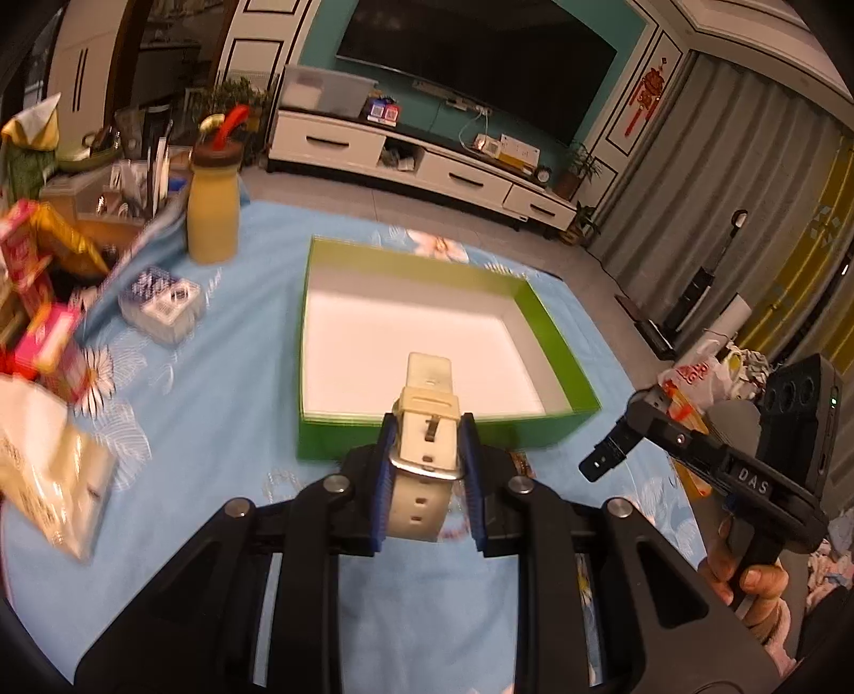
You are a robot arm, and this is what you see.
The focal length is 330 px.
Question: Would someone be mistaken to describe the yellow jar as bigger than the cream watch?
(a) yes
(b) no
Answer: (b)

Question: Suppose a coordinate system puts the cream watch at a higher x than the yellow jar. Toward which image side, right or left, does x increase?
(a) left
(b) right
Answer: (b)

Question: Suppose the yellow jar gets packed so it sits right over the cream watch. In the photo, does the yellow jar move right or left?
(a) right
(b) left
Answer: (a)

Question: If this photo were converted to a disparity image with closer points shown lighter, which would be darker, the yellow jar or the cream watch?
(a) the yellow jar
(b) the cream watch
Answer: (a)

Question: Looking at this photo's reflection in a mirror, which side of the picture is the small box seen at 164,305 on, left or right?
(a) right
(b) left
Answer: (a)

